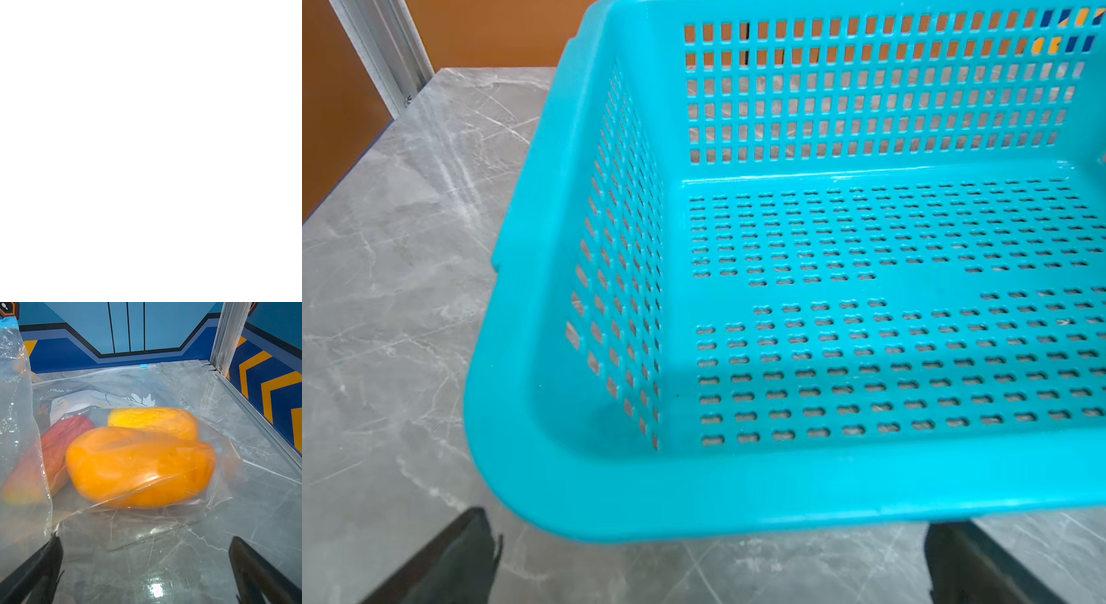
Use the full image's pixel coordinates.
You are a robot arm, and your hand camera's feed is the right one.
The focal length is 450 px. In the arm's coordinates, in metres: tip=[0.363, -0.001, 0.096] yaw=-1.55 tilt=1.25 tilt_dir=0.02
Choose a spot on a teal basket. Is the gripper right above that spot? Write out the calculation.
Teal basket: pixel (846, 499)
Going straight down, the gripper lands at: (712, 528)
Gap right in the picture ≈ 0.023 m
Gap up in the picture ≈ -0.003 m
Picture right, in the arm's axes = (cos(yaw), sin(yaw)) = (cos(-1.55), sin(-1.55)) = (0.021, -1.000)
Picture up, in the arm's axes = (-sin(yaw), cos(yaw)) = (1.000, 0.021)
Move = gap right × picture right + gap up × picture up = 0.023 × (0.021, -1.000) + (-0.003) × (1.000, 0.021) = (-0.003, -0.023) m
Goal = tip + move = (0.363, -0.001) + (-0.003, -0.023) = (0.360, -0.024) m
Distance to move = √((-0.003)² + (-0.023)²) = 0.023 m
Lined up (within 0.02 m)? 0.023 ≥ 0.02, so no
